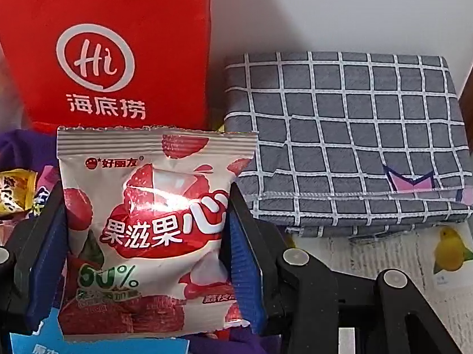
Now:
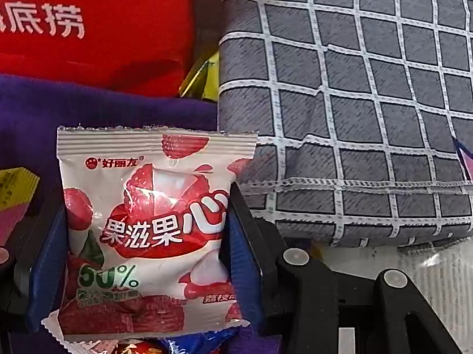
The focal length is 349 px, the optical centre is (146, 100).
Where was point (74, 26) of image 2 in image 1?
[139, 112]
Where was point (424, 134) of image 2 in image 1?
[358, 164]
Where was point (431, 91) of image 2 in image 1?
[368, 136]
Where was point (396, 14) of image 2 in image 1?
[341, 88]
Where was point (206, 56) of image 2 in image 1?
[217, 127]
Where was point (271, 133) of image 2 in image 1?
[254, 169]
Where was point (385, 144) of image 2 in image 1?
[328, 172]
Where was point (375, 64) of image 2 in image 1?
[324, 124]
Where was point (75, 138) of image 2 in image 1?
moved
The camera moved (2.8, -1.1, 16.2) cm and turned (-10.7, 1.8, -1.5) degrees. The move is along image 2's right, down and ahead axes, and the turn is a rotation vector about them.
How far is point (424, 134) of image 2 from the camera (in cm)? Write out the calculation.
Match in image 1: (358, 164)
Lens distortion: too large to triangulate
Depth ~ 19.2 cm
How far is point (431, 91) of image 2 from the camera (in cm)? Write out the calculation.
Match in image 1: (368, 136)
Lens distortion: too large to triangulate
Depth ~ 21.2 cm
